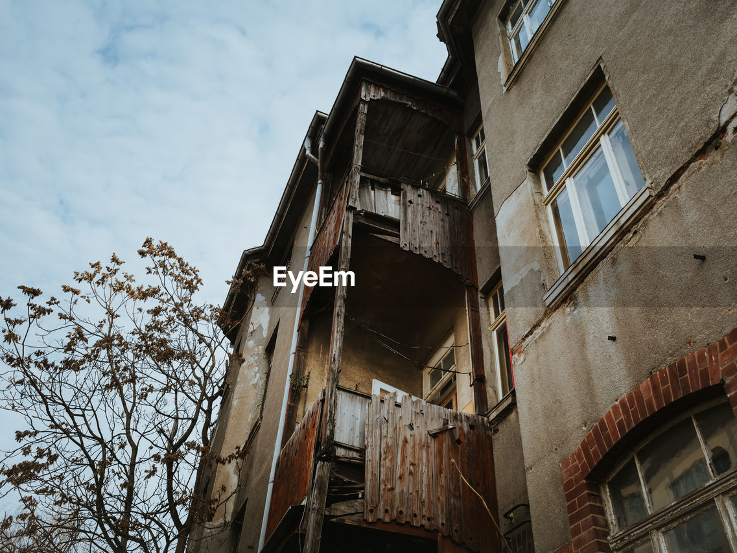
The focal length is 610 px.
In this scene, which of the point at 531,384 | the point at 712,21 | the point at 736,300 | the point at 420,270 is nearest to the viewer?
the point at 736,300

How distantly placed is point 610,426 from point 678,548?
2.85 ft

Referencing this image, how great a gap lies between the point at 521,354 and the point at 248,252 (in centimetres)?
1151

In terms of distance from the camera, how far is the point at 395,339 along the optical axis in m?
11.1

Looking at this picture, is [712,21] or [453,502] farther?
[453,502]

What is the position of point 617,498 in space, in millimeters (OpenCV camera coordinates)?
(1799, 1603, 4371)

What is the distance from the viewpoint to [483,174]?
32.8 feet

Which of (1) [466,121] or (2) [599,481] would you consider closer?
(2) [599,481]

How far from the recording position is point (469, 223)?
30.3 feet

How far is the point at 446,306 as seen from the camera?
10.1 m

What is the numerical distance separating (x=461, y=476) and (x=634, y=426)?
260 centimetres

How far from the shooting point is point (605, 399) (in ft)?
14.8

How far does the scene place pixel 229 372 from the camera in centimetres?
1578

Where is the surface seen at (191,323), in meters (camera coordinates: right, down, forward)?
(-3.87, 1.03, 13.37)

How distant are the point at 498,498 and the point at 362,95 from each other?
22.7 ft

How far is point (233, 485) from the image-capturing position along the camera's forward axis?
41.0 ft

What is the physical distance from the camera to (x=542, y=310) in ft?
18.7

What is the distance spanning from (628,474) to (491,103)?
5.40 metres

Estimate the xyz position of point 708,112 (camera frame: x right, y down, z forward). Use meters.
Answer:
(2.36, -1.14, 4.19)

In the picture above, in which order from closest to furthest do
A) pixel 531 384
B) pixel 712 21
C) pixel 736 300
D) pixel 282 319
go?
pixel 736 300, pixel 712 21, pixel 531 384, pixel 282 319

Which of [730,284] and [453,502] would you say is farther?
[453,502]

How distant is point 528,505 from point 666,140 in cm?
348
